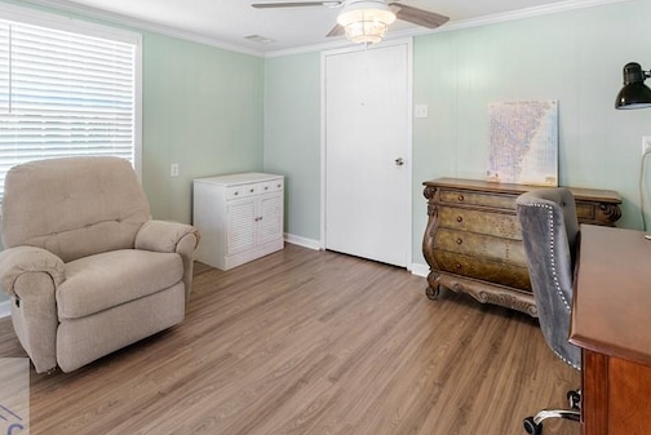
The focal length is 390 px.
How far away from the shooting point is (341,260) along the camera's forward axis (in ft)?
13.5

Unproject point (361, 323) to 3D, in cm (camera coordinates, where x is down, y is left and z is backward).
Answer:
(73, -25, -274)

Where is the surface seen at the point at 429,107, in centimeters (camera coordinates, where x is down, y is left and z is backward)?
(-98, -93, -344)

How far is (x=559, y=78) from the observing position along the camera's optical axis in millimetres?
2812

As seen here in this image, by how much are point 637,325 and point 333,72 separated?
3662mm

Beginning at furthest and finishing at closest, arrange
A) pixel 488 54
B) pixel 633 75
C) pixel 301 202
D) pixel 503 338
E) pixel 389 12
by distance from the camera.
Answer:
1. pixel 301 202
2. pixel 488 54
3. pixel 503 338
4. pixel 389 12
5. pixel 633 75

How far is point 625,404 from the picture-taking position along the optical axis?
2.81ft

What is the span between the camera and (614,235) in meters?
1.81

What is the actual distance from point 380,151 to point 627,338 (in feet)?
10.2

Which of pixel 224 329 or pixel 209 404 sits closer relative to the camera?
pixel 209 404

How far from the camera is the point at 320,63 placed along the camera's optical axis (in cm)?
412

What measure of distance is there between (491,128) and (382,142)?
3.38 feet

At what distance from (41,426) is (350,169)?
311 centimetres

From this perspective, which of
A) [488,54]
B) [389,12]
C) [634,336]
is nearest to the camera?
[634,336]

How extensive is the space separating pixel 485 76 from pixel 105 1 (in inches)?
117

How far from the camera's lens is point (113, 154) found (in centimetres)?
328

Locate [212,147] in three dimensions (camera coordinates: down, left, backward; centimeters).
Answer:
(-74, 119, -410)

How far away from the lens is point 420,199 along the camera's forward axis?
3605 mm

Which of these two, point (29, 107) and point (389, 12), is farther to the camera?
point (29, 107)

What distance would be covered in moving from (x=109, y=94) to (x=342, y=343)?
8.90 feet

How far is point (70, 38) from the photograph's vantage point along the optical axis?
9.56 feet

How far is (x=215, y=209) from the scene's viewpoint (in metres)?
3.75

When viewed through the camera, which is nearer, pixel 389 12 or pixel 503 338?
pixel 389 12
